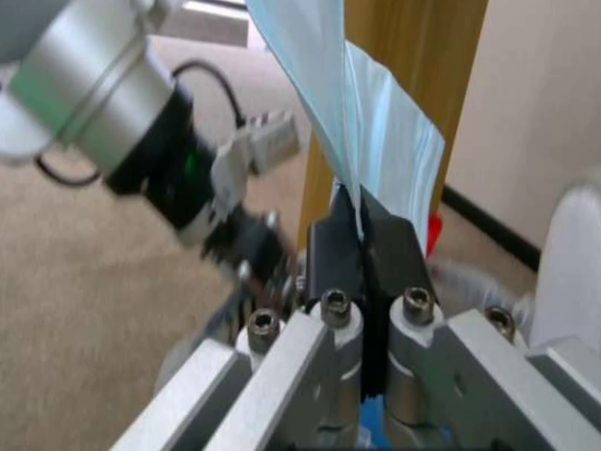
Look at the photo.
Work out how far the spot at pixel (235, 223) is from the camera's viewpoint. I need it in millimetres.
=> 276 millimetres
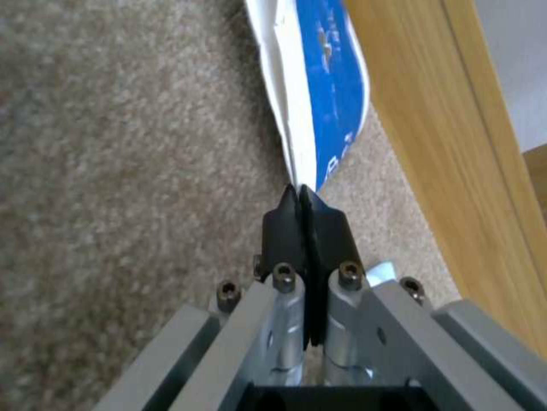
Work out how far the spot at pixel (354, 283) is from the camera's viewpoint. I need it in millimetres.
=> 93 millimetres
